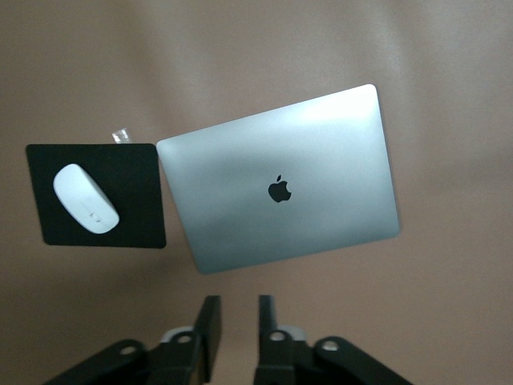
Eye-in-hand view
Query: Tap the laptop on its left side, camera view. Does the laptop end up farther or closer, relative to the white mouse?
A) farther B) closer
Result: A)
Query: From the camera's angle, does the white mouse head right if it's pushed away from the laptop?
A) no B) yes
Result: A)
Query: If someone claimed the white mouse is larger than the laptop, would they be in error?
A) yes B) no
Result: A)
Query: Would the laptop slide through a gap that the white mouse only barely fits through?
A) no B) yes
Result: A)
